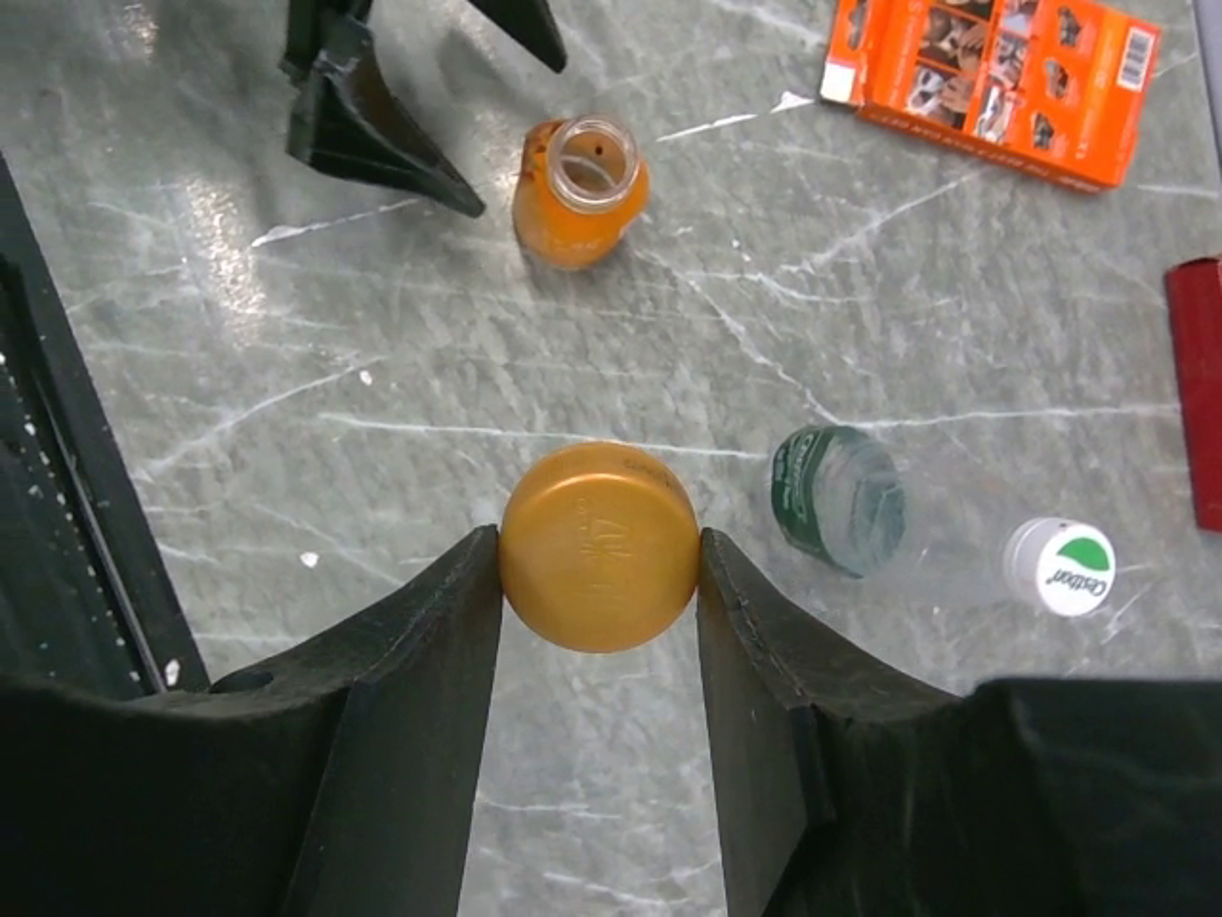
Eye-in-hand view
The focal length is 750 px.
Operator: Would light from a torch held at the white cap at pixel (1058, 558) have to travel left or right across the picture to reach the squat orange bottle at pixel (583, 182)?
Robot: left
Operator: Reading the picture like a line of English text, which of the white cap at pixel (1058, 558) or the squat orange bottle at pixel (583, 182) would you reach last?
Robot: the white cap
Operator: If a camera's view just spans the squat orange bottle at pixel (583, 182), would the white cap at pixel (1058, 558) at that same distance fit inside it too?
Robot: yes
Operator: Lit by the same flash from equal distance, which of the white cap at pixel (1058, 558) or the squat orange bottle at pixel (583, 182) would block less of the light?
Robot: the white cap
